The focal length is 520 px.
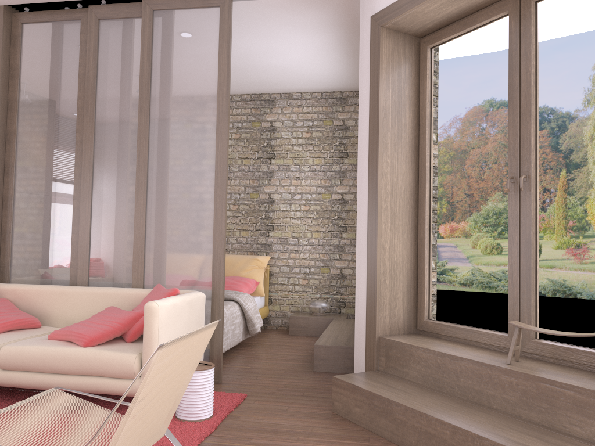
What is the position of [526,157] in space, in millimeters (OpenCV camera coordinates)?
(1396, -402, 3137)

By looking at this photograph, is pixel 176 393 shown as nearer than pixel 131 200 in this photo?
Yes

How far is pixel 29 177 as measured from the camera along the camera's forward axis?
4661mm

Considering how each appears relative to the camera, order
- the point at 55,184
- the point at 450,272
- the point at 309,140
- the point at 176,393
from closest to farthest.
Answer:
1. the point at 176,393
2. the point at 450,272
3. the point at 55,184
4. the point at 309,140

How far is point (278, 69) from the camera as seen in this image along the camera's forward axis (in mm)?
6187

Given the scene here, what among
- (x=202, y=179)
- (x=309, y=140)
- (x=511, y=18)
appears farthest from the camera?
(x=309, y=140)

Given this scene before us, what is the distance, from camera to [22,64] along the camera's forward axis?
4.73 meters

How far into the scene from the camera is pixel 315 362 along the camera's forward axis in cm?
463

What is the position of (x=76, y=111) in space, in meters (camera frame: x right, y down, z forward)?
(-1.98, -1.00, 4.61)

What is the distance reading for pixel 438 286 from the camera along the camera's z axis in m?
3.74

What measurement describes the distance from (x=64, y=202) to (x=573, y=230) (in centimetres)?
401

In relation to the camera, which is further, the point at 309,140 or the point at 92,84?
the point at 309,140

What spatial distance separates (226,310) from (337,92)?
347cm

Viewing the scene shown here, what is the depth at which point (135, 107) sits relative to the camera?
447 cm

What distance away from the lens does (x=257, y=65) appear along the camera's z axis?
6081 millimetres

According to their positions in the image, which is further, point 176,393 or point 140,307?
point 140,307

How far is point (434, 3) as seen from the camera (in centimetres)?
345

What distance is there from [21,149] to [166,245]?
1.70m

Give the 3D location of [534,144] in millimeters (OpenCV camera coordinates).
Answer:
(1434, -472, 3114)

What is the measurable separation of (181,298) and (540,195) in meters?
2.41

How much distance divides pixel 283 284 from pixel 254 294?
50cm

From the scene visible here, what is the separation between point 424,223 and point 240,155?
3.87m

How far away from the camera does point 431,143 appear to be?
3.86 metres
